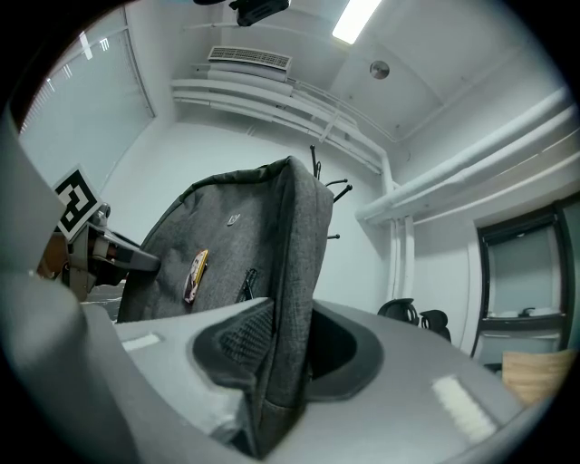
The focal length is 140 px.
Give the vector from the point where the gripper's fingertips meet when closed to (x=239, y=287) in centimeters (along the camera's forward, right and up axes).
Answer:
(2.4, -4.6, -0.7)

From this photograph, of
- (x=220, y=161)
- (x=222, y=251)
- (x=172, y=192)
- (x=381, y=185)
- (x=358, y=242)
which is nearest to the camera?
(x=222, y=251)

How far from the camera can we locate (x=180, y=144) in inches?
46.41

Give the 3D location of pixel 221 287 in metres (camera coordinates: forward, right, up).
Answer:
(0.133, -0.075, -0.063)

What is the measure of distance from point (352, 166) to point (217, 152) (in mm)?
1806

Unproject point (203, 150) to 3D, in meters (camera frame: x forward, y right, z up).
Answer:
(1.238, -0.965, 0.874)

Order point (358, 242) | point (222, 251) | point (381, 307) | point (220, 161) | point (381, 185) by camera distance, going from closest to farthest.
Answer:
point (222, 251) < point (381, 307) < point (220, 161) < point (358, 242) < point (381, 185)

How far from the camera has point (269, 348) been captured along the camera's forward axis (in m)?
0.084

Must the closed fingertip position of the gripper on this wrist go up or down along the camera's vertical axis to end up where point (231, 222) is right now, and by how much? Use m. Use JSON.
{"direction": "up", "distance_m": 0.063}

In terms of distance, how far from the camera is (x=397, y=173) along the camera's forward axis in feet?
4.700

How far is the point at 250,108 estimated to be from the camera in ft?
3.893

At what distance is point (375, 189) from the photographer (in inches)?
73.15

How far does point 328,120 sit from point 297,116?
1.105 feet

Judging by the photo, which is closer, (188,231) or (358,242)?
(188,231)

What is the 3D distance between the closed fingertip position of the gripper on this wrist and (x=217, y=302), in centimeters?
7.7

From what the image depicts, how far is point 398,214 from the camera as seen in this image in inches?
49.65

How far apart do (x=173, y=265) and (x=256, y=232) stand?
0.133 m

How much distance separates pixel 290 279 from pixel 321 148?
2.030 meters

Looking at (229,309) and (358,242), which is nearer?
(229,309)

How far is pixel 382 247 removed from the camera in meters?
1.666

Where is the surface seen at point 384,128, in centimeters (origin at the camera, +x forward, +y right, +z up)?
(139.3, 128.2, 139.1)

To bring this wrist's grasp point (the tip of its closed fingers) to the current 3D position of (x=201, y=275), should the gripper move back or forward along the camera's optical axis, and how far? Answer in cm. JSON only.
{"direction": "forward", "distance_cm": 3.8}

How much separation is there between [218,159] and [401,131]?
240.7cm

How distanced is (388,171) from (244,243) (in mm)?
1724

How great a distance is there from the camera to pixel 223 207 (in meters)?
0.201

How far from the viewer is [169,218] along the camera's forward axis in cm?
18.8

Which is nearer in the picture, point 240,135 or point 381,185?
point 240,135
